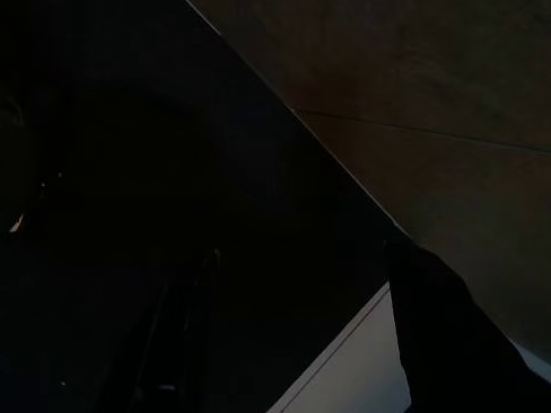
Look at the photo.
the depth at the spot at pixel (236, 112)?
=> 64.1cm or so.
camera to the spot at pixel (503, 152) distance pls
=> About 26.5cm.
distance from camera to the spot at pixel (96, 43)?
=> It's 55.7cm away.
Which is at a greater distance from the camera, the spot at pixel (140, 40) or the spot at pixel (335, 66)?
=> The spot at pixel (140, 40), I'd say.
How far does the spot at pixel (17, 351) lie from the point of view of this shot?
=> I'd say 63.4cm.
